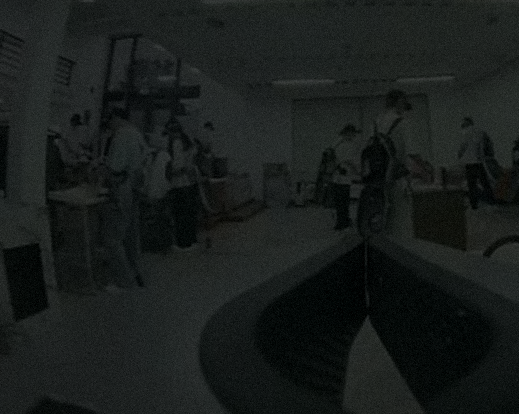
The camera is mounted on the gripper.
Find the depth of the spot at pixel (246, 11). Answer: Around 3.13 m.
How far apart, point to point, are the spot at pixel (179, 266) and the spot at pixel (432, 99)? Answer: approx 4.78 m
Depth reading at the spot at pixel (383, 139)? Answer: Estimated at 2.12 m.
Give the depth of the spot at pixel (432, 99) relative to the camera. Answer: Somewhere near 4.33 m.
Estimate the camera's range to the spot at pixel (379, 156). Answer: Maybe 2.22 m.
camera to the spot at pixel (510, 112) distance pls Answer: Close to 3.93 m.
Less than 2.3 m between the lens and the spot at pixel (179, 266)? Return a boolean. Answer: false
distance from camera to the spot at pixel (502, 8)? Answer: Roughly 2.13 m from the viewpoint.
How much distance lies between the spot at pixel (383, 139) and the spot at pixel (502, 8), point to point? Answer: About 2.77 m, straight-line.
